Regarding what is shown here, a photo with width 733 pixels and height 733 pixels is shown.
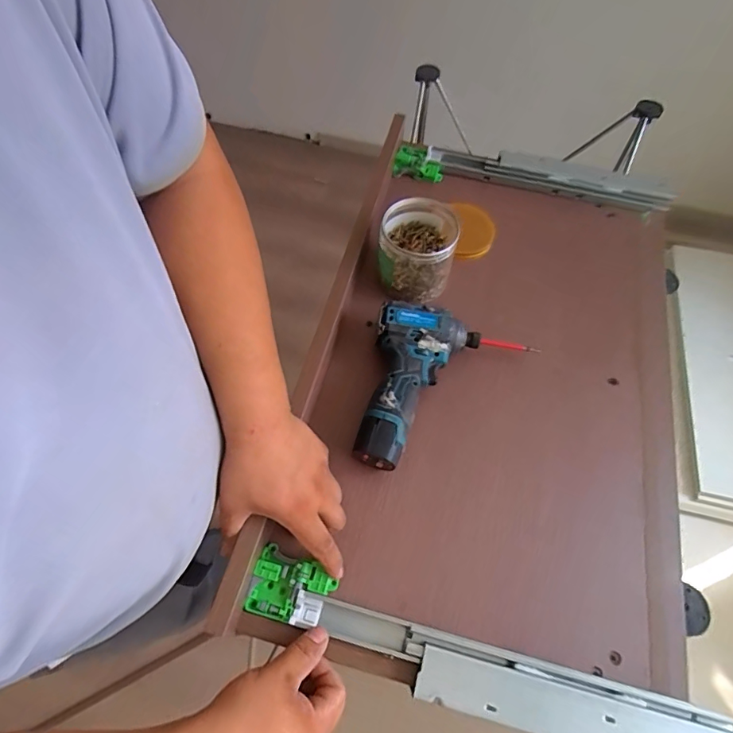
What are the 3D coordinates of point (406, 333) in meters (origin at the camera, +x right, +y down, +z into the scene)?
(0.048, -0.039, 0.556)

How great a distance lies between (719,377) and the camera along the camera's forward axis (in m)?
1.586

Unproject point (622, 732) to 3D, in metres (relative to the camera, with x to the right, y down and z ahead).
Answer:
(0.220, 0.314, 0.401)

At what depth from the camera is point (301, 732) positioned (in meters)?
0.351

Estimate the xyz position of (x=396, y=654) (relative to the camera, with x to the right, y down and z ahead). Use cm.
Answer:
(2.7, 26.3, 42.7)

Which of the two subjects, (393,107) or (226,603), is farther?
(393,107)

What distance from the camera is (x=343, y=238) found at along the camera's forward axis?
1997mm

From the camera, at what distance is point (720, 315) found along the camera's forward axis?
59.70 inches

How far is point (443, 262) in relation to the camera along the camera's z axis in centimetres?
62.3

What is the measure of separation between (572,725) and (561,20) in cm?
87.7

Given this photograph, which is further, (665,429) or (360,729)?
(360,729)

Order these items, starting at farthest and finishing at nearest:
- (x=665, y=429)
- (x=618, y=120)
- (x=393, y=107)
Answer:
(x=393, y=107), (x=618, y=120), (x=665, y=429)

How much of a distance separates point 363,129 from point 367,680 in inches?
67.95

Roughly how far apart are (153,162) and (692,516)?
1.617m

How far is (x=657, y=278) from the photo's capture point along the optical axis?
0.722 metres

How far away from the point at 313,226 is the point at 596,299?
1.497m

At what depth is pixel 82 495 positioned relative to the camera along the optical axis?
0.287 meters

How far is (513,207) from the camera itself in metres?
0.805

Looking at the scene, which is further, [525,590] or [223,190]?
[525,590]

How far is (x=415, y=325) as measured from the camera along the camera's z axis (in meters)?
0.557

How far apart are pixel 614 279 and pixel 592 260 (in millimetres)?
48

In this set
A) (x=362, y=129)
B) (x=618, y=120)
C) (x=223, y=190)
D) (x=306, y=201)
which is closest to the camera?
(x=223, y=190)

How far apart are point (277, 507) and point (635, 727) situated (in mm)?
363
